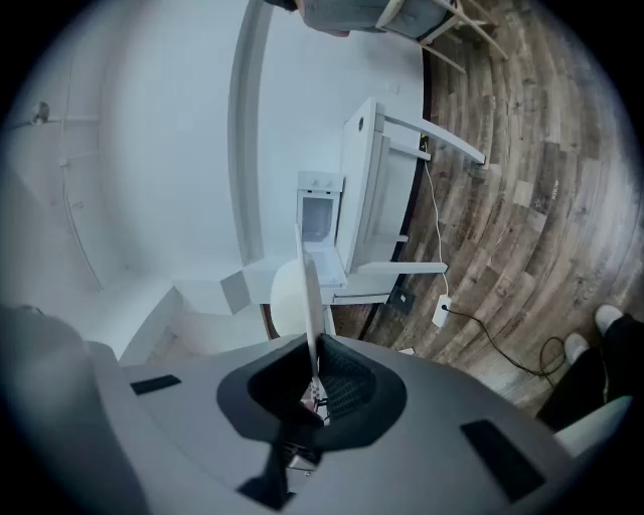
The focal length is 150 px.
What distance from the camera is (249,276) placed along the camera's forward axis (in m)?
1.20

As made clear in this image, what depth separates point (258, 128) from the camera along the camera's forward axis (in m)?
0.83

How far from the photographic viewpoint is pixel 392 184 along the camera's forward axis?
1.10 metres

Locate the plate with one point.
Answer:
(305, 291)

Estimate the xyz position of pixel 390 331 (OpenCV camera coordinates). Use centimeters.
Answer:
(73.4, 79.6, 145.4)

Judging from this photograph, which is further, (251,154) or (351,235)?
(251,154)

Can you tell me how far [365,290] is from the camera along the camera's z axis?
1340 mm

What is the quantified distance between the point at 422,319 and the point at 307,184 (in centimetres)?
129.1

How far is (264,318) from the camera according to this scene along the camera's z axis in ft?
5.11

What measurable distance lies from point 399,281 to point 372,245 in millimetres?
430

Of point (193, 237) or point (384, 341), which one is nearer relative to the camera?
point (193, 237)

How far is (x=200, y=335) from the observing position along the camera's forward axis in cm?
165.6

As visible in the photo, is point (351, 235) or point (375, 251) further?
point (375, 251)

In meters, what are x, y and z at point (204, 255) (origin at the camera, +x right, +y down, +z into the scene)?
(-0.982, -0.010, 1.087)

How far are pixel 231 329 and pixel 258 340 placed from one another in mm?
360

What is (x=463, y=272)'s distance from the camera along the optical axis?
0.74 metres

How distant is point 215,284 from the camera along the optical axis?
3.354 feet

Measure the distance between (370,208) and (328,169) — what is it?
627mm
